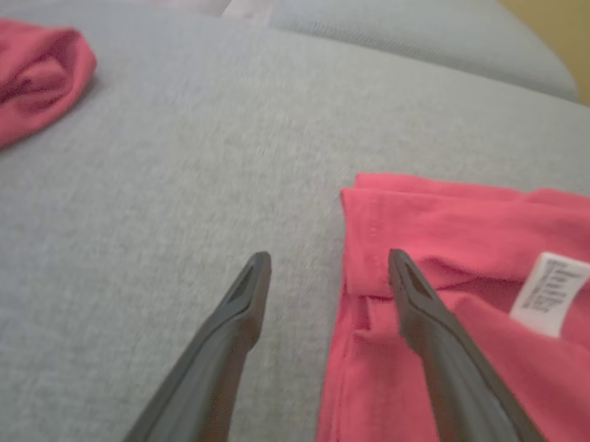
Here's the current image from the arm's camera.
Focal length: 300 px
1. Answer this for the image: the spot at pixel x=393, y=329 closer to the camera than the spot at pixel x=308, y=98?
yes
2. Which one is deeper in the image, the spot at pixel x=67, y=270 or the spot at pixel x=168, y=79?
the spot at pixel x=168, y=79
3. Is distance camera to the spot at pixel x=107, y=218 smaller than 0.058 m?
no
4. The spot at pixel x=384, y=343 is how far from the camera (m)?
0.099 m
